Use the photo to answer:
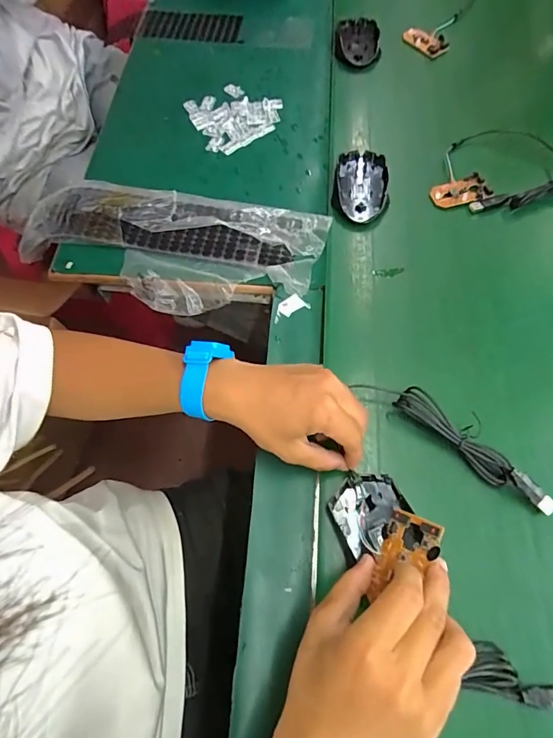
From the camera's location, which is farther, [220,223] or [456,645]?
[220,223]

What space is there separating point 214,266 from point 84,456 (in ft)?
2.554

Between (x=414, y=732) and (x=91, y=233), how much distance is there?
1.678ft

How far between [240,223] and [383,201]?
0.570 ft

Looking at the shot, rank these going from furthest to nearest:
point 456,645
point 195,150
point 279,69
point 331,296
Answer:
1. point 279,69
2. point 195,150
3. point 331,296
4. point 456,645

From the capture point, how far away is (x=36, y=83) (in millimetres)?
705

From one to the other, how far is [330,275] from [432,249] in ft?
0.424

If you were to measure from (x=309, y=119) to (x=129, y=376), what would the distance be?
1.412 ft

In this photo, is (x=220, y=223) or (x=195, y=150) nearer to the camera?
(x=220, y=223)

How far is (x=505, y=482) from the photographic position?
1.236 ft

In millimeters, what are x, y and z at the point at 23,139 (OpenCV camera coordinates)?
(-418, -379, 724)

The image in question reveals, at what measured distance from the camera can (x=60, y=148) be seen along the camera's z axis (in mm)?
759

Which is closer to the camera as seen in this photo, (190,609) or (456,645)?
(456,645)

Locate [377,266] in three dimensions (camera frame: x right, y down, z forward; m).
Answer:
(0.112, -0.114, 0.485)

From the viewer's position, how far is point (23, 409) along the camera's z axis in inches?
14.50

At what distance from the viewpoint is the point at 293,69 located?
2.100 ft

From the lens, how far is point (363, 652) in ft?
0.772

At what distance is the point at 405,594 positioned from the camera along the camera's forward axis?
0.819 ft

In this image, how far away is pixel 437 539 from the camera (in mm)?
296

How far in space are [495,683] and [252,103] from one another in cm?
67.6

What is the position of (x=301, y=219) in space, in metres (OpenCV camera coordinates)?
(0.028, -0.169, 0.495)

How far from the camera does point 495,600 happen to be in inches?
14.00

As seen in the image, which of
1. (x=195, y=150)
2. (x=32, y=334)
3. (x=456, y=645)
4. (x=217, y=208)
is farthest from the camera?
(x=195, y=150)
